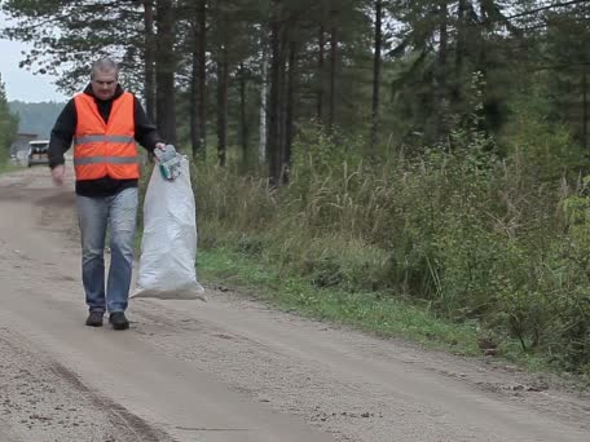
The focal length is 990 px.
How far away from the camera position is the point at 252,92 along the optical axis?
5164 centimetres

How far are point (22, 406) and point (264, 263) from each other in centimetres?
714

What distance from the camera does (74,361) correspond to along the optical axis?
255 inches

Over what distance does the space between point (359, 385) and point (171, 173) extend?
2569mm

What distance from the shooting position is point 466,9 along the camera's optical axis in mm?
31923

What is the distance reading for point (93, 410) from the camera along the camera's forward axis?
5370 mm

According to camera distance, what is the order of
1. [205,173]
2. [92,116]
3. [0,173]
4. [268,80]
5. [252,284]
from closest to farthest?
[92,116] → [252,284] → [205,173] → [268,80] → [0,173]

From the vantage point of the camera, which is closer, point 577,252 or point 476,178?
point 577,252

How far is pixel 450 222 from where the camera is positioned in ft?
34.0

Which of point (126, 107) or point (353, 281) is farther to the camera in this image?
point (353, 281)

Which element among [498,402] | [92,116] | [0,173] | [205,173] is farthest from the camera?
[0,173]

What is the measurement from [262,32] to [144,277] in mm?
28363

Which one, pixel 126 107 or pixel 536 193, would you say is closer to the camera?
pixel 126 107

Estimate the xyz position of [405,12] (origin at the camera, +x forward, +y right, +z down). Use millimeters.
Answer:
(33784, 3736, -7064)

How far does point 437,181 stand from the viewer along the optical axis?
12055 millimetres

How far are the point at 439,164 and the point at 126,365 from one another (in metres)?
7.06

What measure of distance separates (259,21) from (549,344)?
78.0 feet

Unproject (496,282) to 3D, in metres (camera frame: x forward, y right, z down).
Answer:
(9.04, 1.81, 0.55)

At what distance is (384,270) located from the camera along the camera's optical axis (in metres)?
11.1

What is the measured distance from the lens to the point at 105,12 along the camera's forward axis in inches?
1105

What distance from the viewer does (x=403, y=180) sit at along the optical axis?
12.5m

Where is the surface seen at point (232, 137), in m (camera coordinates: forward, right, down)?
(57.72, -3.65, -4.85)

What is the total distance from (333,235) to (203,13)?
18.0 m
